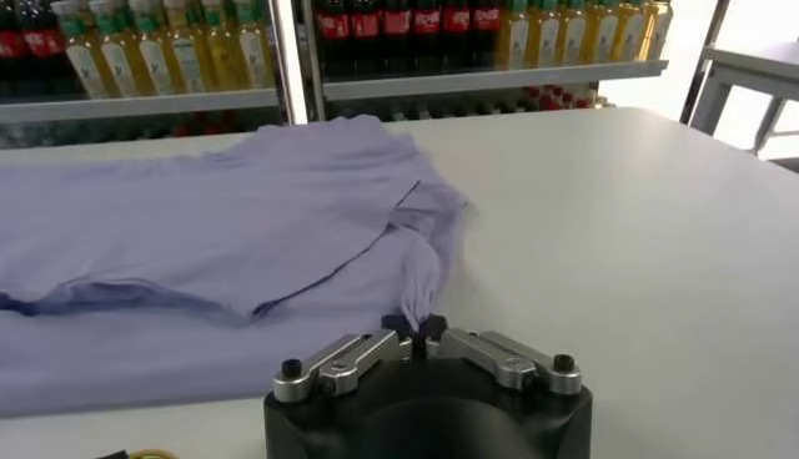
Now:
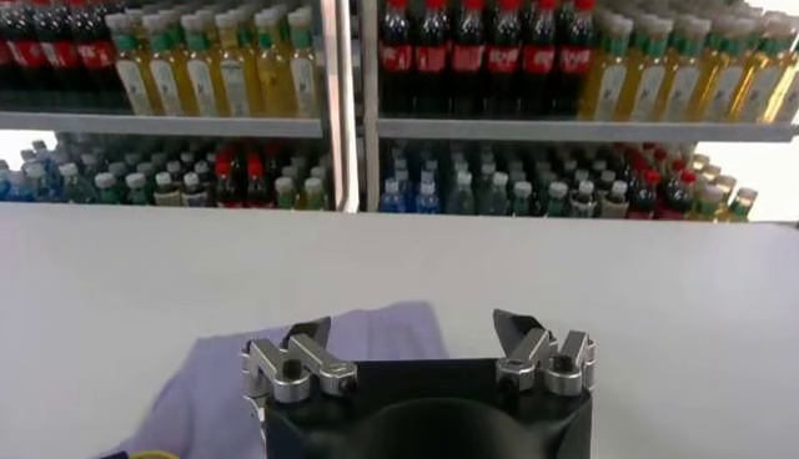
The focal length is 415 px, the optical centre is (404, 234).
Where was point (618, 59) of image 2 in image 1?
[521, 15]
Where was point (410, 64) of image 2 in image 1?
[347, 31]
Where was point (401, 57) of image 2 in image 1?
[339, 25]
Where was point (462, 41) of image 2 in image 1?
[391, 8]
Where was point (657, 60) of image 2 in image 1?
[552, 14]
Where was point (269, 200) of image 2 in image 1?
hidden
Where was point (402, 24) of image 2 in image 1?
out of view
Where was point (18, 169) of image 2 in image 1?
out of view
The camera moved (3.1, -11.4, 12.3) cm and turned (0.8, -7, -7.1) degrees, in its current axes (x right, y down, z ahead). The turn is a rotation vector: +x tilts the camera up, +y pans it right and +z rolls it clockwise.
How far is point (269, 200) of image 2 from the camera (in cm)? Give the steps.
Same point in image 1: hidden, so can't triangulate
Depth by eye ≈ 96.8 cm
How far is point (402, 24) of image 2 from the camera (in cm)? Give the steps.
Same point in image 1: out of view, so can't triangulate
Depth by eye ≈ 79.2 cm
